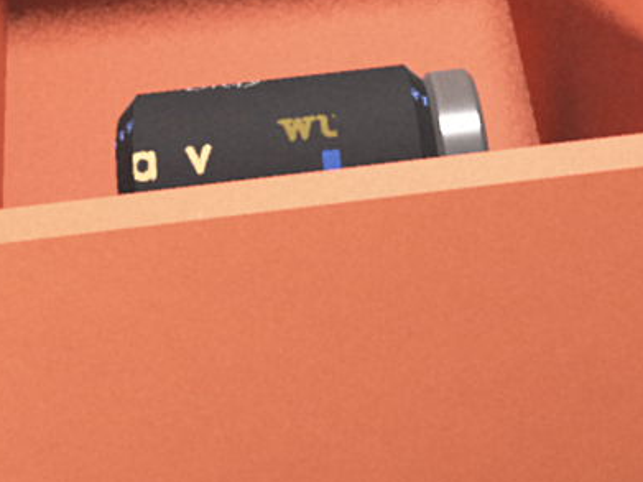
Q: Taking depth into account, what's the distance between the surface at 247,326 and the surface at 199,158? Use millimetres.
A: 157 mm
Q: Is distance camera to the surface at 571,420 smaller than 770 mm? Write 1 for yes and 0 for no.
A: 1
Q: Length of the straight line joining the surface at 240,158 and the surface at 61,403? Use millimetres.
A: 147 mm
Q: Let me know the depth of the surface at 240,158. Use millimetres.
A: 427 mm
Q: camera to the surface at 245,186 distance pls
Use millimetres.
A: 250 mm
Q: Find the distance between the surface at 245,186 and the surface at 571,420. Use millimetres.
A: 111 mm
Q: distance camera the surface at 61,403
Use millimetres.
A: 294 mm
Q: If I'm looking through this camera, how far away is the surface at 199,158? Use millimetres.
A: 428 mm
